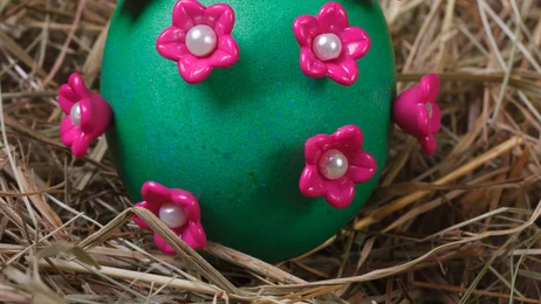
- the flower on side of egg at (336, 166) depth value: 201 millimeters
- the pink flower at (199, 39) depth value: 194 millimeters
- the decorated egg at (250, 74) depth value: 199 millimeters
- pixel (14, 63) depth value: 253 millimeters
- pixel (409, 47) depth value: 269 millimeters
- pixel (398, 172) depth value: 246 millimeters
